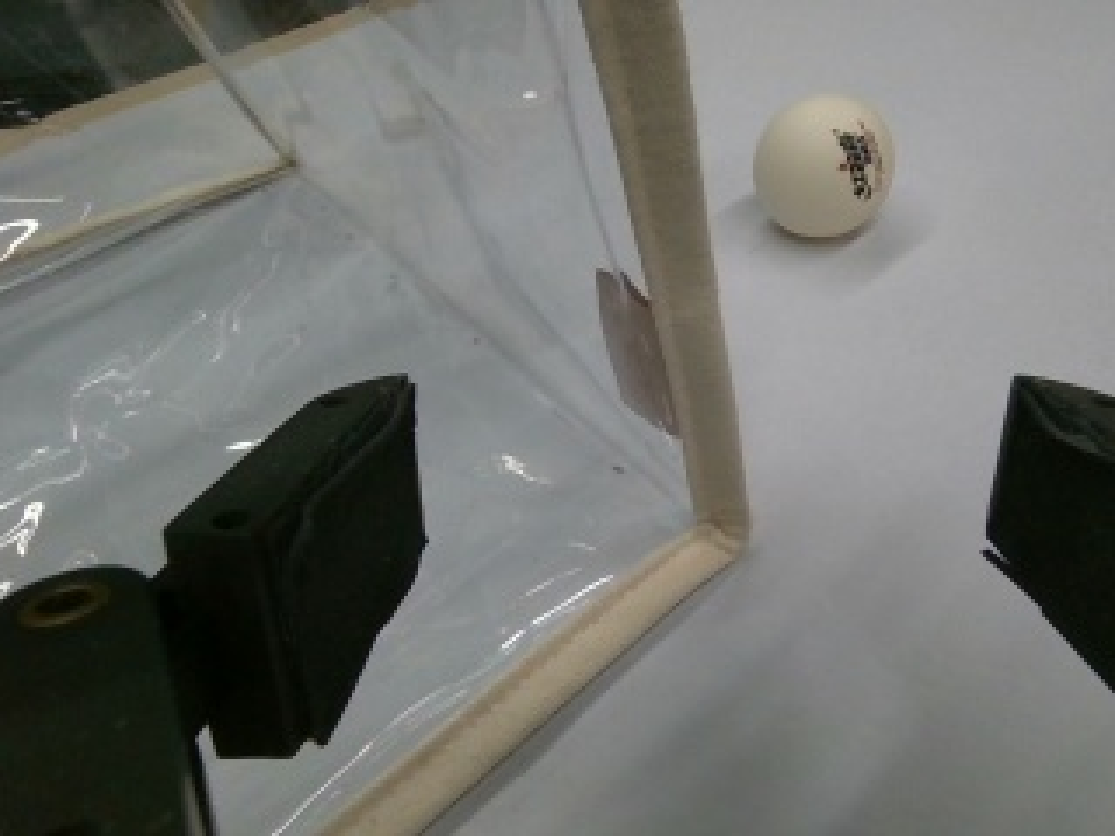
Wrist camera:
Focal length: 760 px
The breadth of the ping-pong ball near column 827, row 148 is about 3.8 cm.
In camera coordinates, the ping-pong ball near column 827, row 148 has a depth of 20.3 cm.
